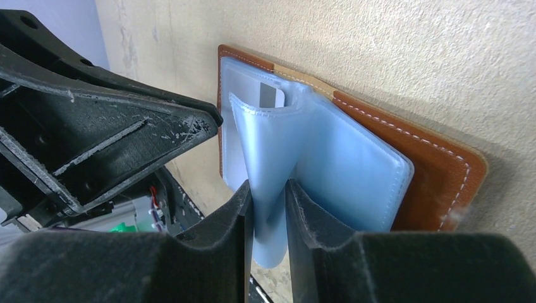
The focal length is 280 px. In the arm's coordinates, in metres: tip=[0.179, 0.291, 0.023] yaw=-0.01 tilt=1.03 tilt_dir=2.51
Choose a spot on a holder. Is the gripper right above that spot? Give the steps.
Holder: pixel (437, 171)
Where the gripper would land: (291, 176)
Error right in the image ≈ 0.076 m
Error up in the image ≈ 0.033 m
Image right, in the arm's axes = (cos(yaw), sin(yaw)) = (cos(-0.01), sin(-0.01)) = (1.000, -0.010)
Image up, in the arm's axes = (-sin(yaw), cos(yaw)) = (0.010, 1.000)
Move = error right · image right + error up · image up = 0.076 · (1.000, -0.010) + 0.033 · (0.010, 1.000) = (0.076, 0.032) m
Target = tip + move = (0.179, 0.291) + (0.076, 0.032) = (0.255, 0.323) m
Length of the move = √(0.076² + 0.032²) = 0.082 m
Lined up (within 0.02 m)? 0.082 ≥ 0.02, so no
